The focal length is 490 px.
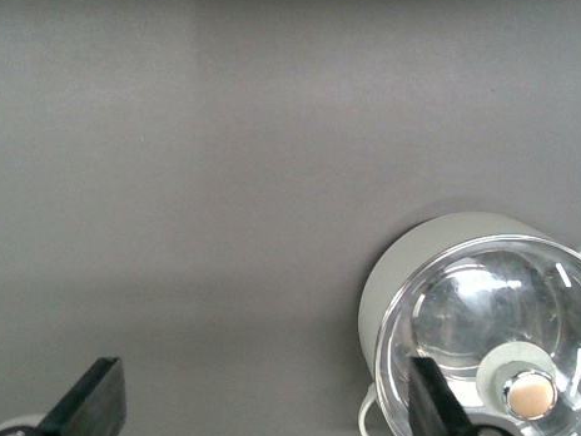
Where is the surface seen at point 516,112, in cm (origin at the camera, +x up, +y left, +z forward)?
(12.0, -25.6, 54.4)

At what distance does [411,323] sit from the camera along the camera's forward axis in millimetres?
516

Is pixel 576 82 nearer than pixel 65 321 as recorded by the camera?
Yes

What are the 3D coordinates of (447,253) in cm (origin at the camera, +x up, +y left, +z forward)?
(-3.2, -14.0, 43.4)

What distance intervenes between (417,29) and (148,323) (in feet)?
1.524

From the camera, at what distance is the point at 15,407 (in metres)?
0.609

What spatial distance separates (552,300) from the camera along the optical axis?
0.514 meters

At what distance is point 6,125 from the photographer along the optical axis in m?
0.557

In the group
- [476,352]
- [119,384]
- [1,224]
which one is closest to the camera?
[119,384]

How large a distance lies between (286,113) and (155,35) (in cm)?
17.1

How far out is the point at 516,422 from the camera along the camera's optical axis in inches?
18.69

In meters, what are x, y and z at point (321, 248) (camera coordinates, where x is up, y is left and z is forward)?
(-0.036, -0.036, 0.571)

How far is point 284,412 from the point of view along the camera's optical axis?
604mm

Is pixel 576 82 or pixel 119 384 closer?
pixel 119 384

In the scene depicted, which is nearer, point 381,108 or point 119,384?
point 119,384

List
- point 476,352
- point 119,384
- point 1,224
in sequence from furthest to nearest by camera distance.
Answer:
point 1,224 > point 476,352 > point 119,384

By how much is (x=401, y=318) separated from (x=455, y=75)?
0.909 feet

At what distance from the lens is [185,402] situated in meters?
0.604

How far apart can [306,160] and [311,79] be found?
0.301 ft

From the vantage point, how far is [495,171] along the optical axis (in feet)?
1.818

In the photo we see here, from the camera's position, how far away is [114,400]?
0.149 metres

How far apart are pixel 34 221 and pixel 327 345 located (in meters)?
0.380

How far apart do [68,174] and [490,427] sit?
1.794ft
